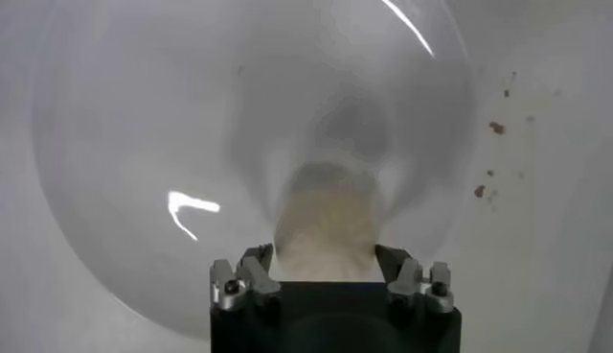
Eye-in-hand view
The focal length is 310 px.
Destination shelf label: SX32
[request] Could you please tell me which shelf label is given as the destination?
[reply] Shelf SX32.
[request] How far off is pixel (242, 85) from whoever took this picture? Answer in a sentence.
[reply] I'd estimate 9.3 inches.
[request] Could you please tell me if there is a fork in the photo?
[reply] No, there is no fork in view.
[request] Estimate how far from the lens the plate at (144, 144) is. Answer in a sentence.
[reply] The camera is 9.1 inches from the plate at (144, 144).
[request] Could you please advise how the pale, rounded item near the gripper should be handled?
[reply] Please grip it gently from both sides, as it could be soft or delicate.
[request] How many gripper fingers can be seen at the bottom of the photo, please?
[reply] Two fingers.
[request] What's the length of the vector from pixel (544, 157) to the plate at (144, 144)? Answer in a sentence.
[reply] I get 13.2 inches.
